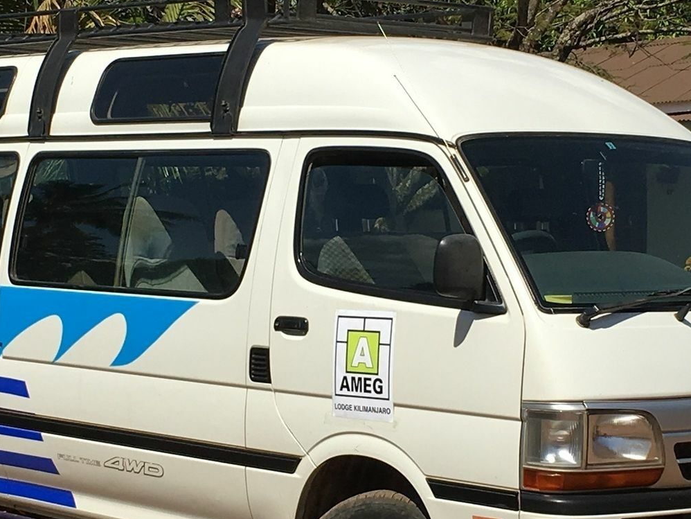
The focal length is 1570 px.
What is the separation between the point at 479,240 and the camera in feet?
18.5

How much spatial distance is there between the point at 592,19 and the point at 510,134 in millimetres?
10407

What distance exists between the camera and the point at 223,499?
643 cm

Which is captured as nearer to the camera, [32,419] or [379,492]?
[379,492]

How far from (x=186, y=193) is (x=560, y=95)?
1637 mm

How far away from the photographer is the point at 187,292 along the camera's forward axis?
6.57 meters

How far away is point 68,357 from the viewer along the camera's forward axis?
23.0 feet

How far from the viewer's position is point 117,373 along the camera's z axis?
6784 millimetres

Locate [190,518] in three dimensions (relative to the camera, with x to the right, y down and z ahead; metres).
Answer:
(-0.66, 1.10, 6.63)

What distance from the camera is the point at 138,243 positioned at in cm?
688

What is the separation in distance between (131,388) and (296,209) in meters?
1.15

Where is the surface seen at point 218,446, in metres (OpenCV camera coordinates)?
(-0.52, 0.77, 6.40)

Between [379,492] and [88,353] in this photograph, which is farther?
[88,353]

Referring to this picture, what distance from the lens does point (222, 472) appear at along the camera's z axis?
21.0ft

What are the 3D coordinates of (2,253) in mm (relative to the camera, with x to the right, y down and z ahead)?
(-1636, -29, 7480)

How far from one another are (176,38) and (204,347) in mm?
1612

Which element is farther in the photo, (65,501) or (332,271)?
(65,501)

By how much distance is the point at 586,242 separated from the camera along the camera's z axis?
19.2 ft

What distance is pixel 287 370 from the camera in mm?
6121

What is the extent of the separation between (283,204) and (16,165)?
6.15 ft

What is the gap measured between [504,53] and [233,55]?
119 centimetres
